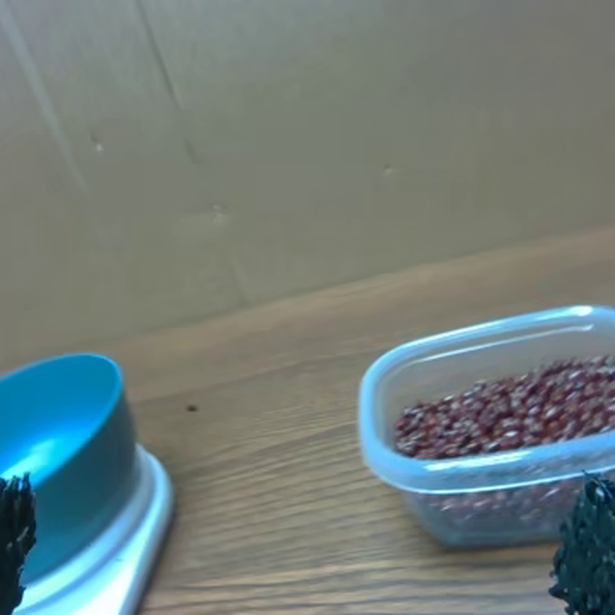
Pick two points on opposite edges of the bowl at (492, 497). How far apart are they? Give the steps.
True span ≈ 11.8 cm
Edges: (509, 319), (558, 525)
Apparent span = √((558 − 509)² + (525 − 319)²) = 212 px
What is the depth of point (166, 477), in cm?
38.2
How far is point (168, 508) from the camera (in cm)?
36.5
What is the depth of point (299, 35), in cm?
52.5
